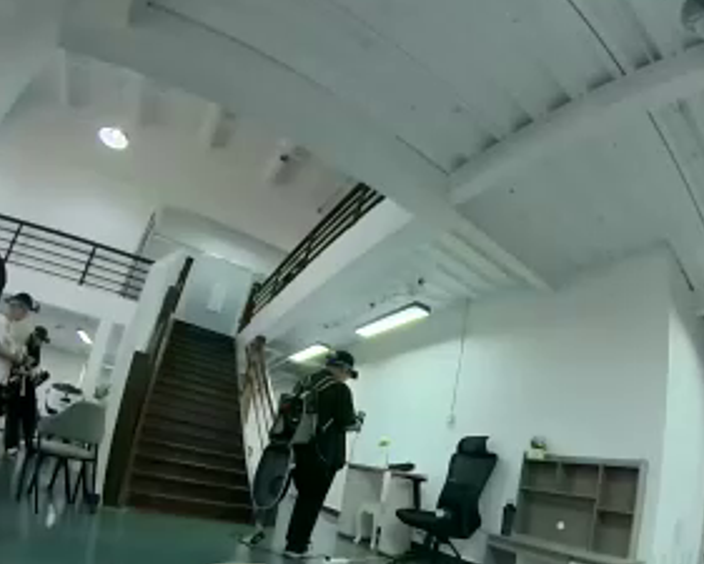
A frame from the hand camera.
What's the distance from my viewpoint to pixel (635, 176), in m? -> roughly 1.863 metres
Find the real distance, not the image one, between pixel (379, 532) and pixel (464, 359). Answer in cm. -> roughly 170.2 centimetres
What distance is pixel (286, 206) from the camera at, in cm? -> roughly 781.7 centimetres
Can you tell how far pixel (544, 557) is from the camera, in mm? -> roughly 1489 millimetres
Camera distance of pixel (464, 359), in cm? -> roughly 322.0 centimetres
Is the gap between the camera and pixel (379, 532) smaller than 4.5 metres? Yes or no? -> yes
